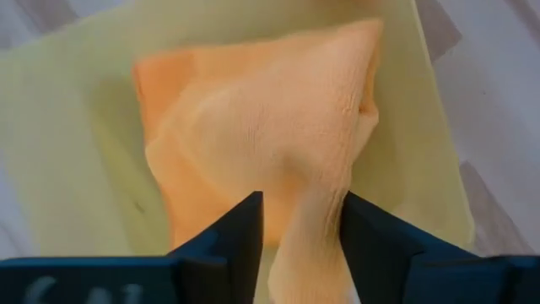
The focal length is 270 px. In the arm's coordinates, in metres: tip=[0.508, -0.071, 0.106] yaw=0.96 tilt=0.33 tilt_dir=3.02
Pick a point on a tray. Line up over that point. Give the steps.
Tray: pixel (68, 127)
Where the gripper would land: (307, 172)
Gap right in the image: about -0.204 m
Gap up in the image: about 0.037 m
Image right, in the arm's axes = (cos(yaw), sin(yaw)) = (cos(0.96), sin(0.96)) = (0.574, 0.819)
Image up, in the arm's axes = (-sin(yaw), cos(yaw)) = (-0.819, 0.574)
Move = gap right * image right + gap up * image up = -0.204 * (0.574, 0.819) + 0.037 * (-0.819, 0.574) = (-0.147, -0.146) m
Goal = tip + move = (0.508, -0.071) + (-0.147, -0.146) = (0.361, -0.217) m
Length of the move = sqrt((-0.147)^2 + (-0.146)^2) = 0.207 m
Lined up before moving (within 0.02 m)? 0.207 >= 0.02, so no
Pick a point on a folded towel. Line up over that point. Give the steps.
Folded towel: pixel (262, 144)
Where the gripper would land: (307, 172)
Gap right in the image: about -0.020 m
Gap up in the image: about 0.022 m
Image right, in the arm's axes = (cos(yaw), sin(yaw)) = (cos(0.96), sin(0.96)) = (0.574, 0.819)
Image up, in the arm's axes = (-sin(yaw), cos(yaw)) = (-0.819, 0.574)
Move = gap right * image right + gap up * image up = -0.020 * (0.574, 0.819) + 0.022 * (-0.819, 0.574) = (-0.029, -0.004) m
Goal = tip + move = (0.508, -0.071) + (-0.029, -0.004) = (0.479, -0.075) m
Length of the move = sqrt((-0.029)^2 + (-0.004)^2) = 0.029 m
Lined up before moving (within 0.02 m)? 0.029 >= 0.02, so no
